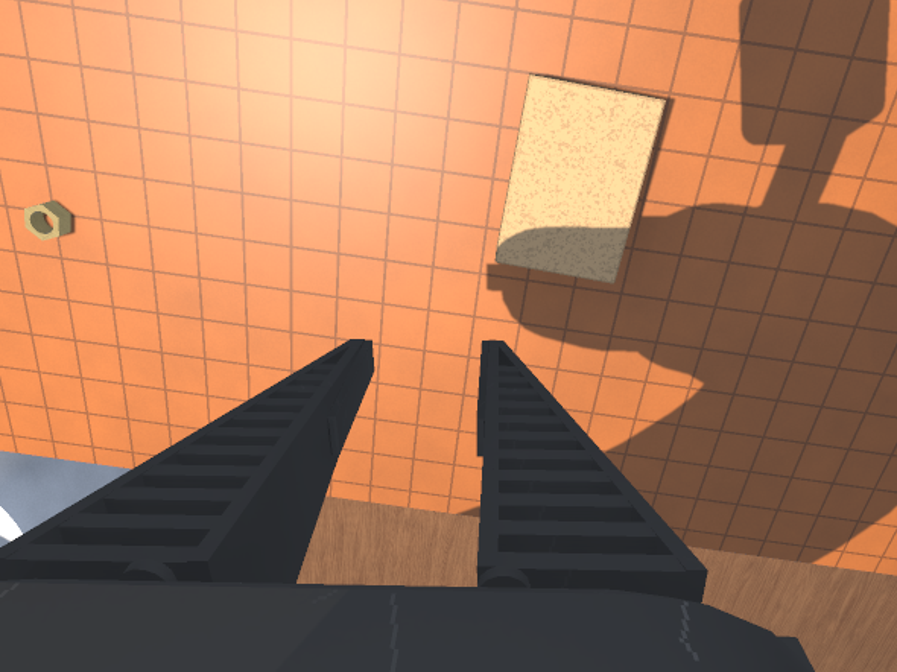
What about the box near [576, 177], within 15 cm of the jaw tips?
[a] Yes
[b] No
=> a
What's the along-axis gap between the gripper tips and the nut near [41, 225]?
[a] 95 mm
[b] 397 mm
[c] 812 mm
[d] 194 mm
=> a
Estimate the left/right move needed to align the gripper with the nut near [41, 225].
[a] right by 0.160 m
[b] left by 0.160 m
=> b
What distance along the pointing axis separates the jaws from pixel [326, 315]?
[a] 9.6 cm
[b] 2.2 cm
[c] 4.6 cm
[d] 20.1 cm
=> a
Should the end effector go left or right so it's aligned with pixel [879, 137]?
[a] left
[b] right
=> b
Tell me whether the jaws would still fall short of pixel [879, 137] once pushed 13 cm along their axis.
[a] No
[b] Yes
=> a
